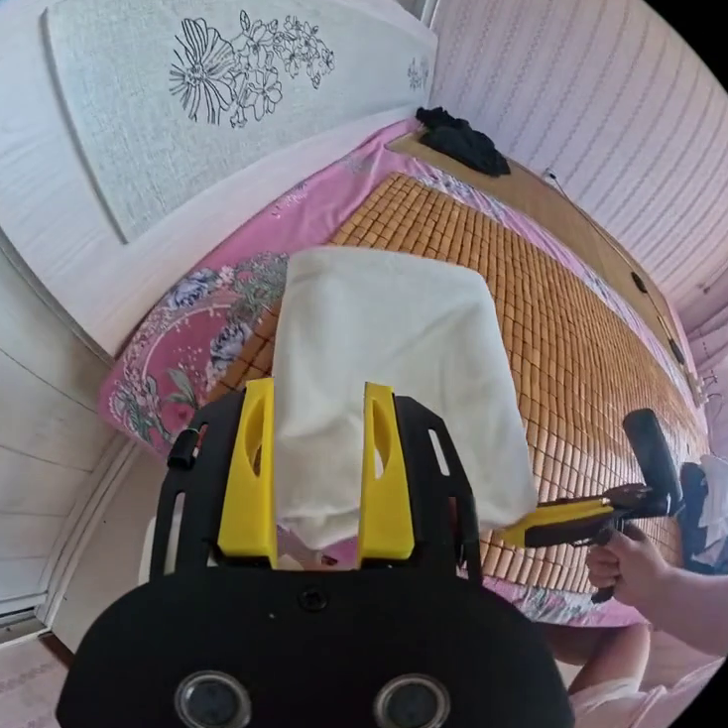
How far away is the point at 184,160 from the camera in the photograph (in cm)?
26.6

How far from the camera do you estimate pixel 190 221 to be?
1.126 ft

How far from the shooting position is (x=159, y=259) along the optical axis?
32.2 cm

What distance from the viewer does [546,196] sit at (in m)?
1.131

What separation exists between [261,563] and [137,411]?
371mm

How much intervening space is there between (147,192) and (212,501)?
387 mm

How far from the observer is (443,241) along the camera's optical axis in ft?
1.944

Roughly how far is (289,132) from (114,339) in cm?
49.4

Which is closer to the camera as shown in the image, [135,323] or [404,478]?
[404,478]

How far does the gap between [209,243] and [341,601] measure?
515mm

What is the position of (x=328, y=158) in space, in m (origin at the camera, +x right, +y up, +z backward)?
(-0.076, 0.547, -0.624)

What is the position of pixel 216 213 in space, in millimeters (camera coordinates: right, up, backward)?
(-238, 257, -387)

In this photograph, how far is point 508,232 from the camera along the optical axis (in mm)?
731

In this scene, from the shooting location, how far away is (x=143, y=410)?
29.4 centimetres

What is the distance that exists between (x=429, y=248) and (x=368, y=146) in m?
0.520

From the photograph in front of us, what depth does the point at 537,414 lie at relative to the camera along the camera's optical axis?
1.427ft

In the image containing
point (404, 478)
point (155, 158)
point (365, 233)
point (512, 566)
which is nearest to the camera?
point (404, 478)

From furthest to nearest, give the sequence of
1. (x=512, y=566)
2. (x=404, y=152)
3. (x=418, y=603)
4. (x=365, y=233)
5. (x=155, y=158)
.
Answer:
(x=404, y=152)
(x=365, y=233)
(x=512, y=566)
(x=155, y=158)
(x=418, y=603)

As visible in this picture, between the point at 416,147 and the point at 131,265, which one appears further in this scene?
the point at 416,147

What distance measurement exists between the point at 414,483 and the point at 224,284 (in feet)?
1.404

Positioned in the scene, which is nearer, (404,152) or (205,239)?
(205,239)

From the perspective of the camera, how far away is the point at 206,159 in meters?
0.299

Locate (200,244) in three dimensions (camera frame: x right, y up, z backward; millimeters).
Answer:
(-264, 204, -388)
